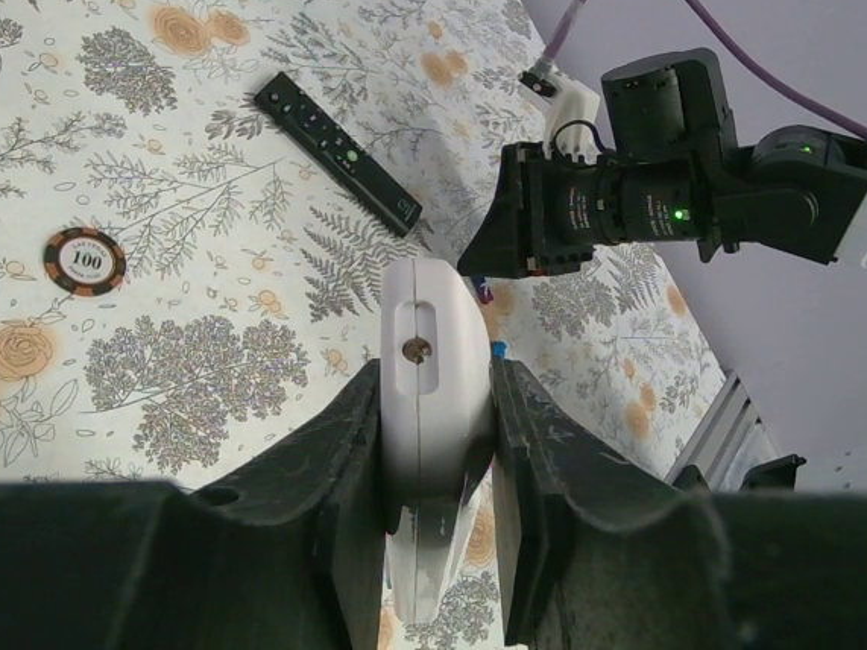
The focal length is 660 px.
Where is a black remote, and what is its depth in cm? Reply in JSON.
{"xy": [284, 102], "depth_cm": 47.8}
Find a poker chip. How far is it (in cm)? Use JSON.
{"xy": [84, 255], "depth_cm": 35.1}
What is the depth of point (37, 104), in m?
0.366
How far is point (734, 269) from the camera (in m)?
0.816
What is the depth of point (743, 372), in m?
0.855
